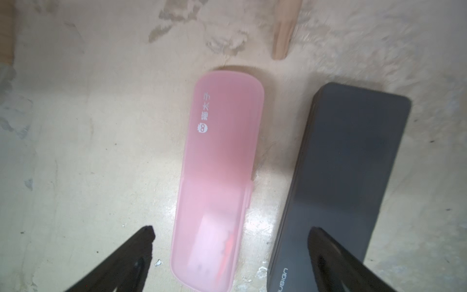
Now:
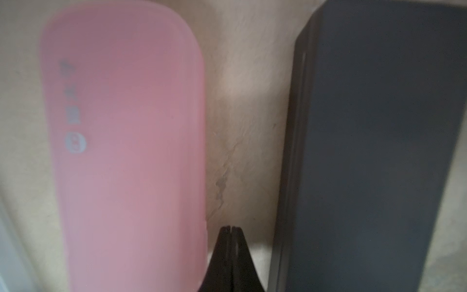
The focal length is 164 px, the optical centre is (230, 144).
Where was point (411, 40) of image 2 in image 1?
[370, 107]
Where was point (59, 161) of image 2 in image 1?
[180, 135]
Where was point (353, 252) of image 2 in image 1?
[329, 214]
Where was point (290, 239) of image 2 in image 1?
[293, 198]
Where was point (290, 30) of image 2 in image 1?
[311, 90]
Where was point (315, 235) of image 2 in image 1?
[308, 198]
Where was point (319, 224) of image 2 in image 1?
[311, 193]
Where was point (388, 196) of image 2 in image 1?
[352, 186]
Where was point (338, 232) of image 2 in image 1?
[321, 200]
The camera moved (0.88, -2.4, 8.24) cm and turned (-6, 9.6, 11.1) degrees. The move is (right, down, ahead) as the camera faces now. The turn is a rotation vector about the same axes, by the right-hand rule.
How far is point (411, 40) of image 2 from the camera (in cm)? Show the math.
In image 1: (370, 107)
Lens distortion: small, but non-square pixels can throw off triangulation
Depth ≈ 6.9 cm
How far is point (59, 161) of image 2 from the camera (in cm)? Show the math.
In image 1: (180, 135)
Lens distortion: small
Corrected for the turn = (180, 135) rotated by (6, -9.6, -11.1) degrees = (145, 130)
Parallax in x = 145 − 59 = 86 px
Pixels from centre = 145 − 230 = -85 px
Depth = (focal length × move right − pixels from centre × move ahead) / parallax = (164 × 0.88 − (-85) × 8.24) / 86 = (144.32 − (-700.4)) / 86 = 844.72 / 86 = 9.8 cm
